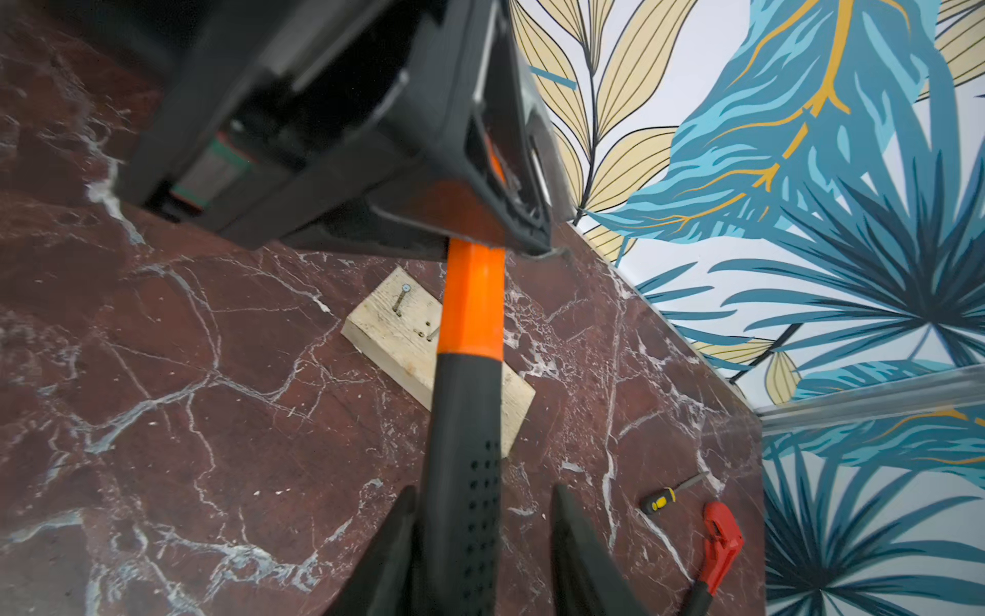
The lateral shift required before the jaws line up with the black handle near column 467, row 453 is 0.5 cm left.
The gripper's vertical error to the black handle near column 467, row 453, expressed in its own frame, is 2.1 cm up.
